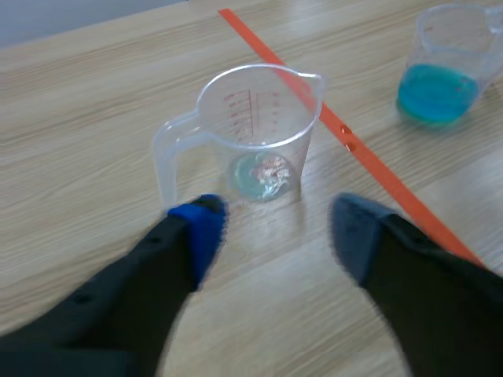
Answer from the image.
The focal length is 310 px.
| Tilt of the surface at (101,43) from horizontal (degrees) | 0 |
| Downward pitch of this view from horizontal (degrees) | 54 |
